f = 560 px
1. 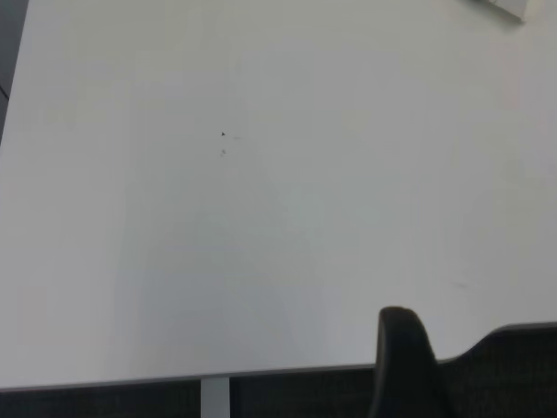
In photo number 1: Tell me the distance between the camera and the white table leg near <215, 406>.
Roughly 128.1cm from the viewpoint.

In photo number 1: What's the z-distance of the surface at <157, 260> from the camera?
I'd estimate 51.5cm.

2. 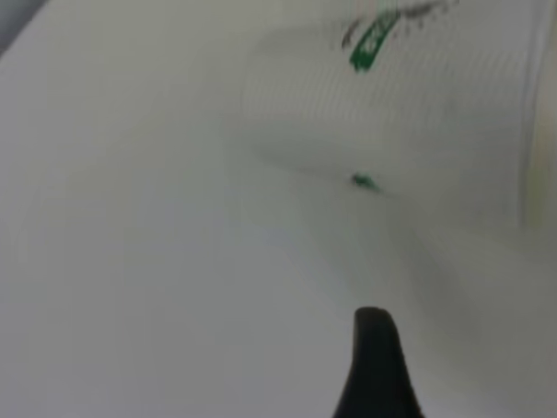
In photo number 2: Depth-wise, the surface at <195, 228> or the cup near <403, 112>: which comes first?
The cup near <403, 112> is the nearer one.

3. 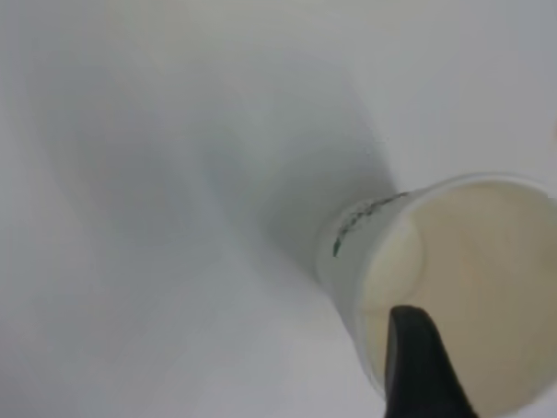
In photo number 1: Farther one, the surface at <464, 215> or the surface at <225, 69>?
the surface at <225, 69>

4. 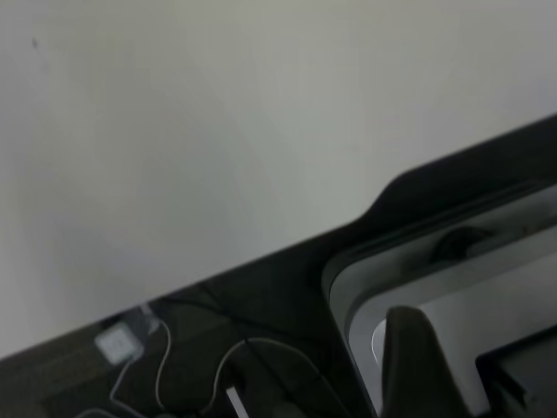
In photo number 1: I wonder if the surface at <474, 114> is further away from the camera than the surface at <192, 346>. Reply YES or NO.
YES

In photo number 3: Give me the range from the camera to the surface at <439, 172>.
Around 33.1cm.

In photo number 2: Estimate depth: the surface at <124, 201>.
I'd estimate 35.9cm.

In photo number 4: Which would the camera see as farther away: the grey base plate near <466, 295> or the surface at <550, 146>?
The surface at <550, 146> is more distant.

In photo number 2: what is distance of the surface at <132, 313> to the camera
Somewhere near 36.2cm.

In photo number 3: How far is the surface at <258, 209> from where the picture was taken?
It's about 31.3cm away.

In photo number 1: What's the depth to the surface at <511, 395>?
126.6cm, roughly.

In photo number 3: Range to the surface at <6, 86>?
Close to 28.2cm.

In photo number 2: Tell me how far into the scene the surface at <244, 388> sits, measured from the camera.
The surface at <244, 388> sits about 33.2cm away.

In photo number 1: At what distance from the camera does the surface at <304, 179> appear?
It's about 55.0cm away.

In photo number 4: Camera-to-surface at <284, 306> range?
The surface at <284, 306> sits about 159.9cm away.

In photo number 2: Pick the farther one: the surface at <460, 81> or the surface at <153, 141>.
The surface at <153, 141> is further away.

